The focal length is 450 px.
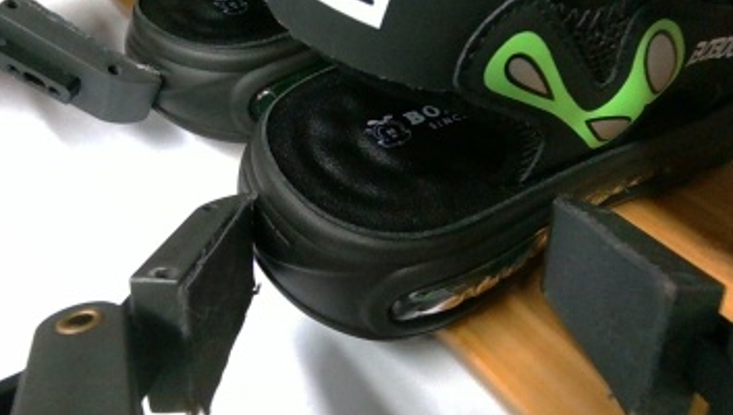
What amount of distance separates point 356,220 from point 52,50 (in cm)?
10.0

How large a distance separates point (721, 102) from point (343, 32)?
0.336ft

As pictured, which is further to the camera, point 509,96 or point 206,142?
point 206,142

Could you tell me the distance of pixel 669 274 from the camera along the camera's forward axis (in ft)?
0.216

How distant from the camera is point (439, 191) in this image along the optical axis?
0.281 ft

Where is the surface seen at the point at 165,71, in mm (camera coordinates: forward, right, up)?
(137, -63, 43)

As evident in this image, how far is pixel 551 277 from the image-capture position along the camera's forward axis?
9.2 centimetres

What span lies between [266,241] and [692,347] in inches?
2.80

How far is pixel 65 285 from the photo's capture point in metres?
0.136

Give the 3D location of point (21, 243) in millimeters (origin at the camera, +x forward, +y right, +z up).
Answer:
(145, -114, -12)

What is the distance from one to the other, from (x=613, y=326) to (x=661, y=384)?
0.010 metres

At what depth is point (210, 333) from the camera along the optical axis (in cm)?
7.1

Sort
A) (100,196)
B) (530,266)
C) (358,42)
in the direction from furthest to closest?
(100,196), (530,266), (358,42)

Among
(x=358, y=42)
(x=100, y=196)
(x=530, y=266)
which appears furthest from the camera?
(x=100, y=196)

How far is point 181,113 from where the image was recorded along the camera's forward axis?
0.142 meters

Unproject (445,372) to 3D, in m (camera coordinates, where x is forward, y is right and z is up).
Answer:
(0.116, 0.020, -0.041)

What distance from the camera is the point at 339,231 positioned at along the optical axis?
7.9 centimetres

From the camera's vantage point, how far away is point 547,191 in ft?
0.292

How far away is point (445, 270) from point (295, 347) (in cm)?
5.6

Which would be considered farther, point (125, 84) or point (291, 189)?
point (125, 84)

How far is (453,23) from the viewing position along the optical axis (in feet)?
0.244

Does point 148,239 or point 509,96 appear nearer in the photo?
point 509,96
